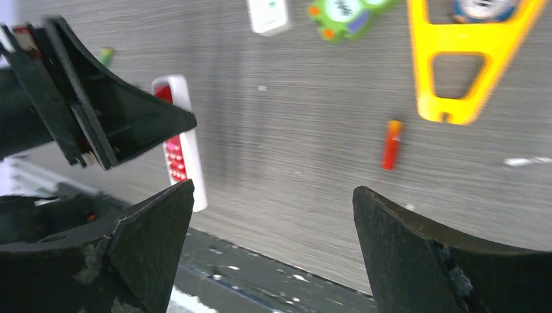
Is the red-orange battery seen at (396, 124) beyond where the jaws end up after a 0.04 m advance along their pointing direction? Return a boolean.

True

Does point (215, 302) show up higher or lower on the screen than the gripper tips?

Lower

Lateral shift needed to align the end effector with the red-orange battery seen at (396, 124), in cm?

10.3 cm to the right

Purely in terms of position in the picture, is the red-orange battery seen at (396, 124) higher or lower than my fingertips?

Higher

